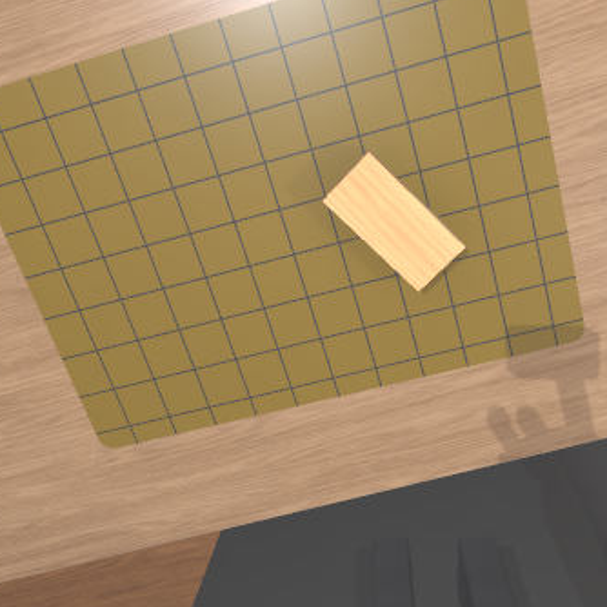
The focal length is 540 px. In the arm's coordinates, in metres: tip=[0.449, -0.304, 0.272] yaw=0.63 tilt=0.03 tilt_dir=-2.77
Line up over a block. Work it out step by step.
Block: pixel (393, 220)
Going straight down, the gripper lands at: (396, 239)
Gap right in the picture ~ -0.001 m
Gap up in the picture ~ 0.012 m
Picture right, in the arm's axes = (cos(yaw), sin(yaw)) = (cos(0.63), sin(0.63)) = (0.808, 0.589)
Picture up, in the arm's axes = (-sin(yaw), cos(yaw)) = (-0.589, 0.808)
Move = gap right * picture right + gap up * picture up = -0.001 * (0.808, 0.589) + 0.012 * (-0.589, 0.808) = (-0.008, 0.009) m
Target = tip + move = (0.449, -0.304) + (-0.008, 0.009) = (0.441, -0.295) m
Distance to move = sqrt((-0.008)**2 + 0.009**2) = 0.012 m
Lined up before the move (within 0.02 m)? 0.012 < 0.02, so yes
